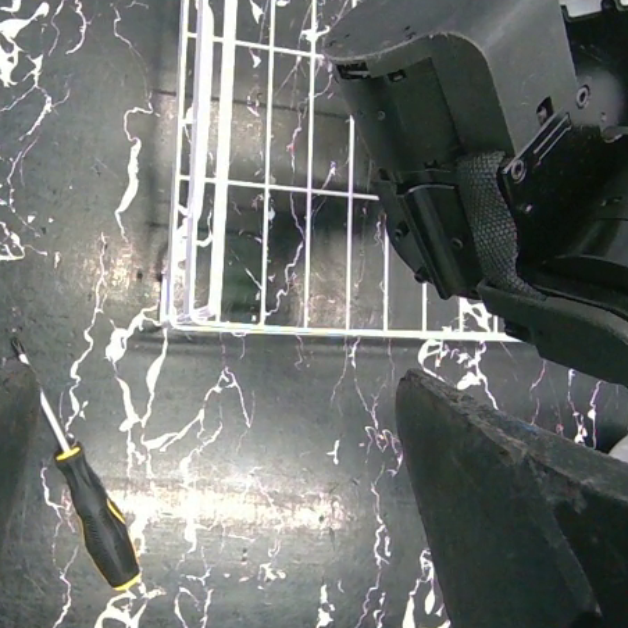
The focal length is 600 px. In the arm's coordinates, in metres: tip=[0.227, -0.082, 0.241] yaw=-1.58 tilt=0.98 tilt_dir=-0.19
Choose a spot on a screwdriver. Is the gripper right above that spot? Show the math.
Screwdriver: pixel (103, 523)
Where the gripper would land: (122, 365)
Gap right in the picture ≈ -0.011 m
Gap up in the picture ≈ -0.089 m
Picture right, in the arm's axes = (cos(yaw), sin(yaw)) = (cos(-1.58), sin(-1.58)) = (-0.009, -1.000)
Picture up, in the arm's axes = (-sin(yaw), cos(yaw)) = (1.000, -0.009)
Move = gap right × picture right + gap up × picture up = -0.011 × (-0.009, -1.000) + (-0.089) × (1.000, -0.009) = (-0.089, 0.012) m
Target = tip + move = (0.227, -0.082) + (-0.089, 0.012) = (0.138, -0.070) m
Length of the move = √((-0.089)² + 0.012²) = 0.090 m
Lined up (within 0.02 m)? 0.090 ≥ 0.02, so no
